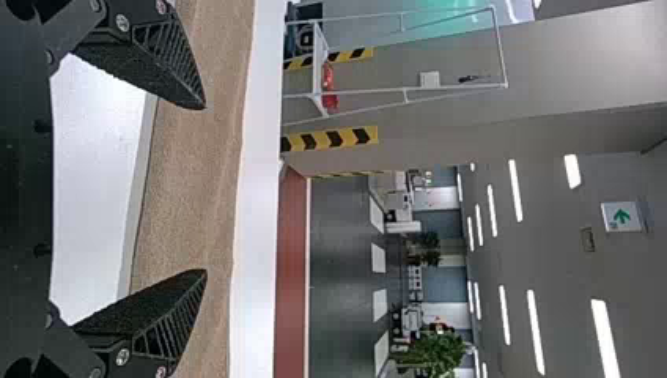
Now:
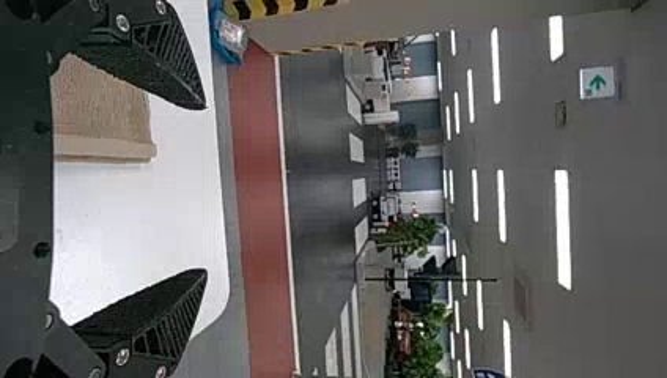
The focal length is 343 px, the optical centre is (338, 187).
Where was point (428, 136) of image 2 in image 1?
[451, 245]
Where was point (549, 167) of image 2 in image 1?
[585, 295]
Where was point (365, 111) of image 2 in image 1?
[387, 220]
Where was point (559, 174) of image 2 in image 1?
[596, 303]
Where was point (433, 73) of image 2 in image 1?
[453, 184]
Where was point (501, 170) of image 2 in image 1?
[531, 291]
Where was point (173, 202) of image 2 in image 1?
out of view
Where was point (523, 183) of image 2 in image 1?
[556, 308]
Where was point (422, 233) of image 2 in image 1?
[448, 354]
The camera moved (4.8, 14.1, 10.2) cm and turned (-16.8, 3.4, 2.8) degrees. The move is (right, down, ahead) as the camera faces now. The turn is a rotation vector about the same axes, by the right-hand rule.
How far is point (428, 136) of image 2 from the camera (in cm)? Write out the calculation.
Match in image 1: (451, 245)
Lens distortion: small
Without the rotation = (451, 245) rotated by (16.8, -3.4, -2.8) degrees = (429, 139)
Parallax in y = 139 − 136 = 3 px, too small to triangulate
Estimated depth ≈ 1153.1 cm
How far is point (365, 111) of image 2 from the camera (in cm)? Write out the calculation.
Match in image 1: (387, 220)
Lens distortion: small
Without the rotation = (387, 220) rotated by (16.8, -3.4, -2.8) degrees = (366, 117)
Parallax in y = 117 − 111 = 6 px, too small to triangulate
Estimated depth ≈ 912.5 cm
